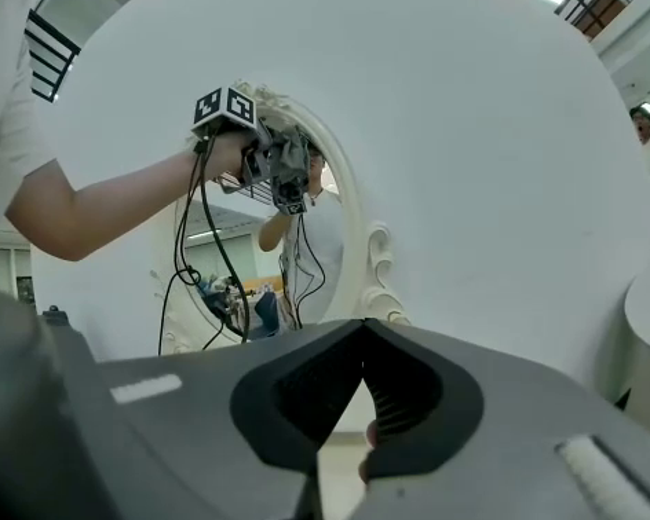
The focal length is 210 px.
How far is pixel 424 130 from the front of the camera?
1.228 ft

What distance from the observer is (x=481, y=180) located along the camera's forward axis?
0.365 metres

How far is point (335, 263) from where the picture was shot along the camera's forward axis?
463mm

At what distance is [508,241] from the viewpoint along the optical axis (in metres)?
0.368

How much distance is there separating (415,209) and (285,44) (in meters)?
0.598

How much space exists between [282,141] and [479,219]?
468mm

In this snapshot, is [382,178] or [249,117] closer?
[249,117]

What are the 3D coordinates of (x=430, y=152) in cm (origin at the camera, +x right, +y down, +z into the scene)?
(22.8, -23.5, 37.7)

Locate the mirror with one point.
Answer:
[294, 266]

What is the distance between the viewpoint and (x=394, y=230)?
40.8 cm

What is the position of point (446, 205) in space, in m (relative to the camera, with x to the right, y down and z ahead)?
(0.259, -0.111, 0.384)

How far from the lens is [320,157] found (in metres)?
0.436

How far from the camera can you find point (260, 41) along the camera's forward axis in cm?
42.3

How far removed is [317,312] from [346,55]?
0.659 m

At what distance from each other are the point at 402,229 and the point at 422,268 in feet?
0.309

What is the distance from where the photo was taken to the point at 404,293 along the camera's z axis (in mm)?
418

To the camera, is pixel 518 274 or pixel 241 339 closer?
pixel 518 274
